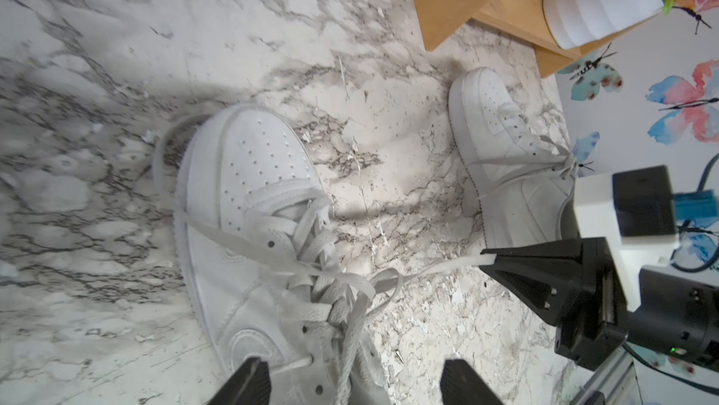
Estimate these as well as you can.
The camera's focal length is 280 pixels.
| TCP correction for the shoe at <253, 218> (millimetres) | left 61 and up 6 |
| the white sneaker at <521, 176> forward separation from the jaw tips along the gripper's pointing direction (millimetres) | 261 |
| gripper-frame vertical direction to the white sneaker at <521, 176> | down |
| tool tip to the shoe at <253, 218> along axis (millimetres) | 89 |
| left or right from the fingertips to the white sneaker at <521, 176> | right |
